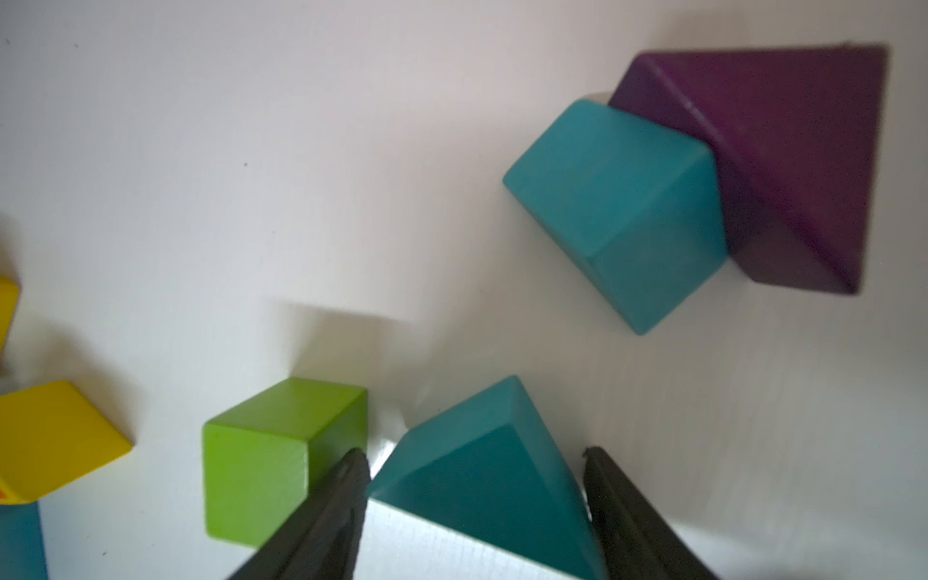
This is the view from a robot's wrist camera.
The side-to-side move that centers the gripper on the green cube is 4.7 centimeters to the left.
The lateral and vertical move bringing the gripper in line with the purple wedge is 5.6 centimeters to the right and 8.2 centimeters up.
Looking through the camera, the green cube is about 7.9 centimeters away.
